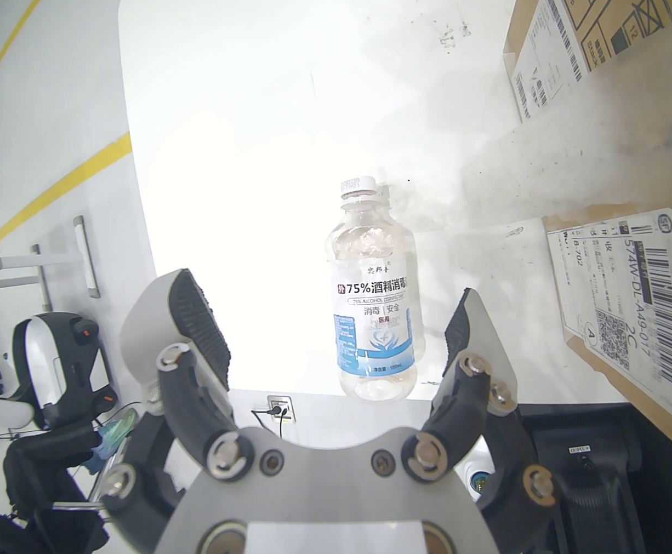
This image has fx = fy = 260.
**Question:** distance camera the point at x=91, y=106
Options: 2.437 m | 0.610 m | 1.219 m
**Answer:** 1.219 m

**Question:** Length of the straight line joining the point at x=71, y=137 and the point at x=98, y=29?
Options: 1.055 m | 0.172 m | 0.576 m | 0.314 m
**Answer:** 0.576 m

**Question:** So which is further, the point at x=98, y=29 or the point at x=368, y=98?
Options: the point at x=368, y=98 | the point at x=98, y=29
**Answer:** the point at x=98, y=29

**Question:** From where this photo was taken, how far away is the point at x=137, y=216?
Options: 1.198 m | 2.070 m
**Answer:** 1.198 m

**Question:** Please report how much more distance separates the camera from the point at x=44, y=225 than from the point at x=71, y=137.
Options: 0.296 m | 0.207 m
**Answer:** 0.207 m

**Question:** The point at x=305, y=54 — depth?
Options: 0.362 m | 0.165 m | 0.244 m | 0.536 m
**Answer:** 0.244 m

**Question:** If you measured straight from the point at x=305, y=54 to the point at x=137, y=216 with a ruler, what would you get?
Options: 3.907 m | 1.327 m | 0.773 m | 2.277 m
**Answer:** 1.327 m

